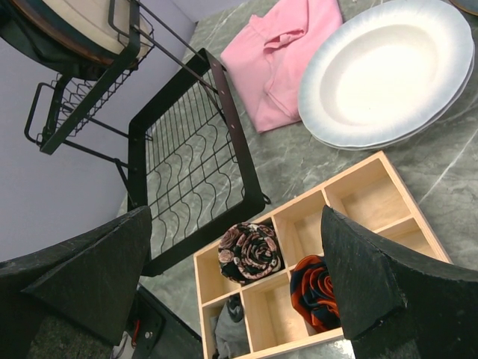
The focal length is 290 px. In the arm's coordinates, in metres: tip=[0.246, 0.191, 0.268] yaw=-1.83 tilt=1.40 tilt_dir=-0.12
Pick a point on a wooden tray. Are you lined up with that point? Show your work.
Wooden tray: pixel (369, 192)
Going straight down, the gripper lands at: (388, 276)
Offset right in the image ≈ -0.002 m
Offset up in the image ≈ 0.100 m
Image right, in the arm's axes = (cos(yaw), sin(yaw)) = (cos(-1.83), sin(-1.83)) = (-0.256, -0.967)
Image up, in the arm's axes = (-sin(yaw), cos(yaw)) = (0.967, -0.256)
Move = offset right × image right + offset up × image up = -0.002 × (-0.256, -0.967) + 0.100 × (0.967, -0.256) = (0.097, -0.024) m
Target = tip + move = (0.246, 0.191) + (0.097, -0.024) = (0.343, 0.167) m
Length of the move = √(0.097² + (-0.024)²) = 0.100 m
Lined up (within 0.02 m)? 0.100 ≥ 0.02, so no
